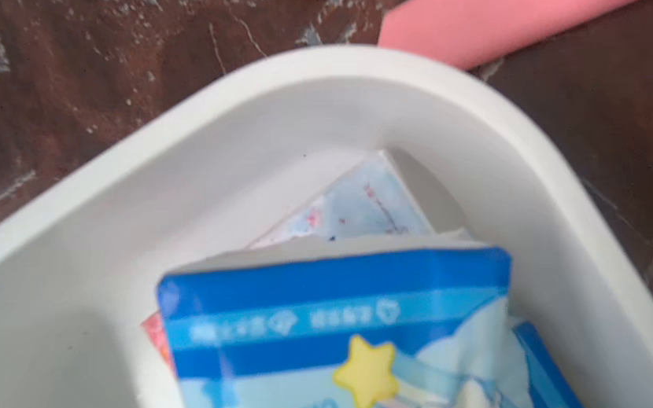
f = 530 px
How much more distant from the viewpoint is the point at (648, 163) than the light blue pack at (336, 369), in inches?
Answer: About 3.6 inches.
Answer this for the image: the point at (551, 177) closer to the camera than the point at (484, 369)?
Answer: Nope.
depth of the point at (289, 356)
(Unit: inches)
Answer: 2.8 inches or so.
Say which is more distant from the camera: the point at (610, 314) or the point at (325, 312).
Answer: The point at (610, 314), it's more distant.
